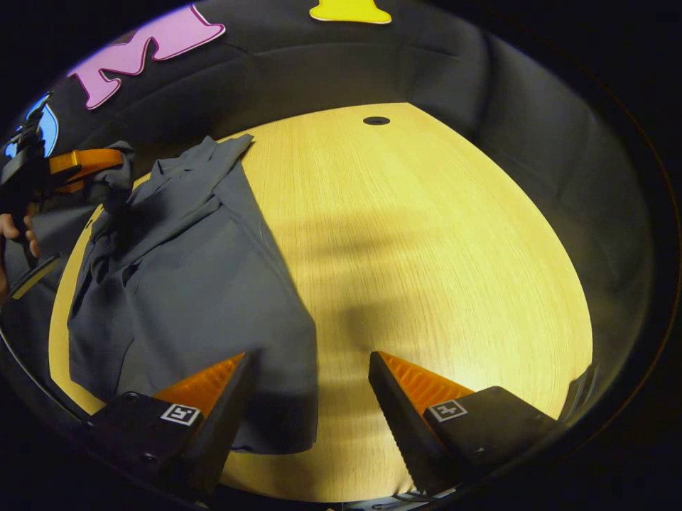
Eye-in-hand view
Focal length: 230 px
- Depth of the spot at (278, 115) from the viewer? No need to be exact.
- 0.47 m or so.
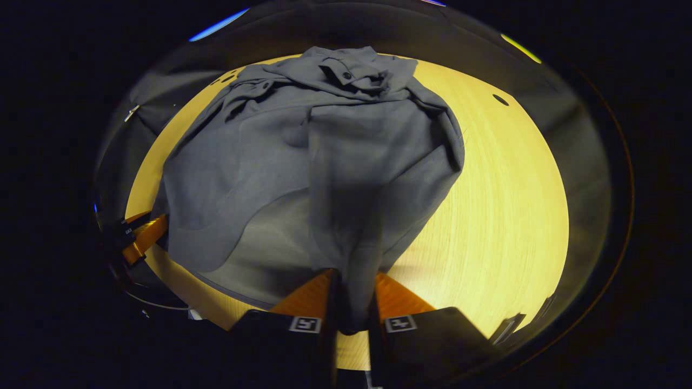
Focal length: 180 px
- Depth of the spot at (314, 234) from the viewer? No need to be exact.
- 0.15 m or so.
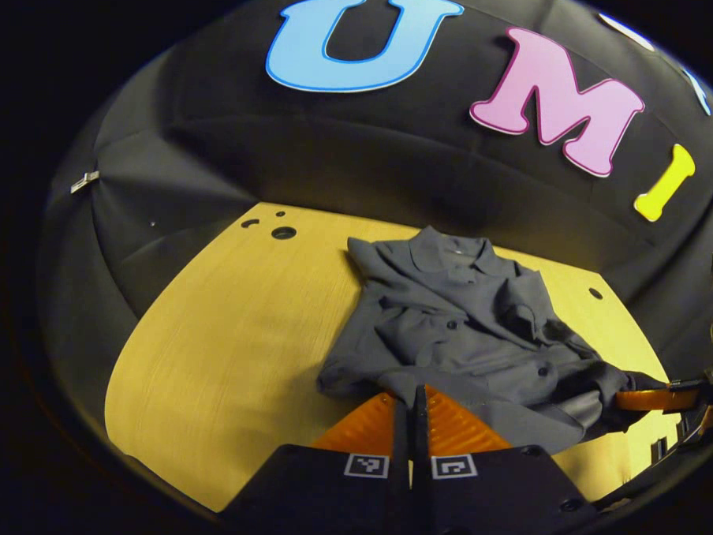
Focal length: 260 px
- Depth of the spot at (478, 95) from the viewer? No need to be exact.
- 0.30 m or so.
